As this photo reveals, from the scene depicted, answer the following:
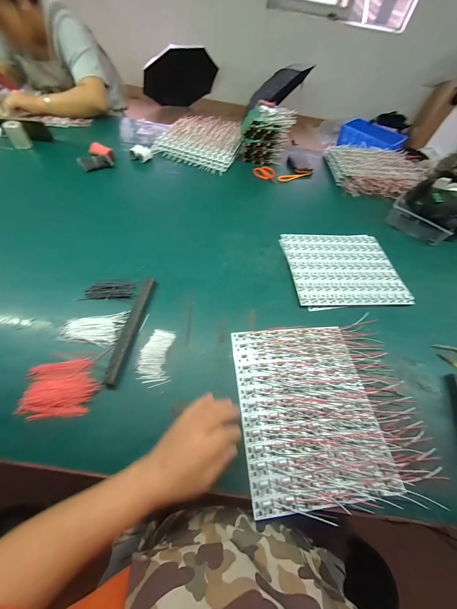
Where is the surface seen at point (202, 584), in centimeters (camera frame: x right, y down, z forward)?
(-2.4, 25.7, 20.2)

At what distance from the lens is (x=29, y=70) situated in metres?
1.02

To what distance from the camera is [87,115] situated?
964 millimetres

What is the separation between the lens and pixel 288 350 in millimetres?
456

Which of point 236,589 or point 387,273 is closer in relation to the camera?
point 236,589

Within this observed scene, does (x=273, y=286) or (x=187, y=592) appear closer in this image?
(x=187, y=592)

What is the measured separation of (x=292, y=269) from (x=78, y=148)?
981 mm

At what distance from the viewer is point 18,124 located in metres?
0.78

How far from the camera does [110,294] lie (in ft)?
1.58

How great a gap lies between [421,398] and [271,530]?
0.37 m

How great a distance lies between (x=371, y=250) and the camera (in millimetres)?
643

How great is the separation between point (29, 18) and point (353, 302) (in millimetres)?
1540

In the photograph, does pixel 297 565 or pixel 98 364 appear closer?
pixel 297 565

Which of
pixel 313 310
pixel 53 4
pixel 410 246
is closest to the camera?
pixel 313 310

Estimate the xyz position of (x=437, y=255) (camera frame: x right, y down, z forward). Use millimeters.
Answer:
(669, -156, 709)

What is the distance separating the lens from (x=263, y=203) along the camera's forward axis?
0.77m

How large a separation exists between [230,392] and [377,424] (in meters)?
0.27

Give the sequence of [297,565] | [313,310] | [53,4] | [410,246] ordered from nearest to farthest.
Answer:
[297,565] → [313,310] → [410,246] → [53,4]

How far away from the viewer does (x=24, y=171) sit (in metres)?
0.80

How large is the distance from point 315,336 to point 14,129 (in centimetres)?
120.7

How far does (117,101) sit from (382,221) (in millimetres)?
1458

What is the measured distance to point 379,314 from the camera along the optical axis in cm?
52.4

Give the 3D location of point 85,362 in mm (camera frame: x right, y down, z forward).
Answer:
(-263, 107, 408)
